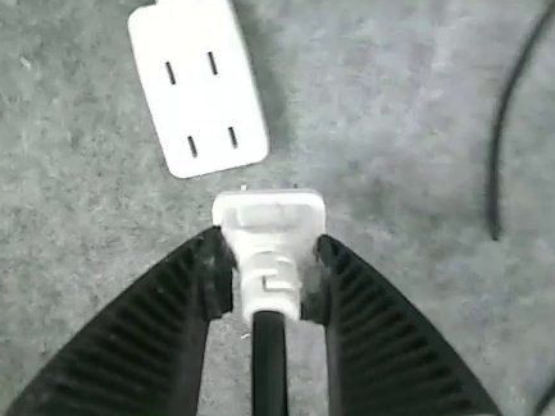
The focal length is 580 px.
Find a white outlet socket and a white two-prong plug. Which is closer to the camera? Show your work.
White outlet socket: at (199, 85), depth ~ 16.8 cm
White two-prong plug: at (271, 227), depth ~ 13.1 cm
Compare the depths: 13.1 < 16.8
Closer: white two-prong plug
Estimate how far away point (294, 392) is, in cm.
23.3
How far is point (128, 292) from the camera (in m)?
0.106
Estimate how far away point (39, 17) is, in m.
0.173
